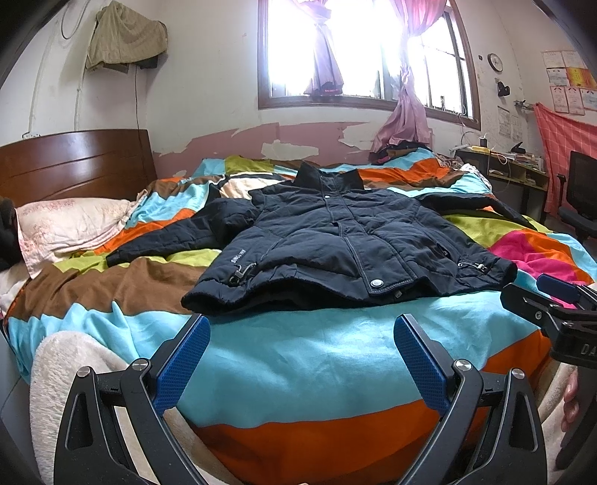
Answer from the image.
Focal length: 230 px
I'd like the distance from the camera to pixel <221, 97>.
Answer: 121.7 centimeters
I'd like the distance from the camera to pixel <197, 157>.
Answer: 138.6 centimeters
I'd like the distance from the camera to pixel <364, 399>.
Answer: 14.8 centimeters
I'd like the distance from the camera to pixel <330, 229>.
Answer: 46.2 centimeters
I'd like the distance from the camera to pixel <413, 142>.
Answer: 126.2 centimeters
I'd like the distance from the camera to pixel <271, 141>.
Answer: 136.7 centimeters
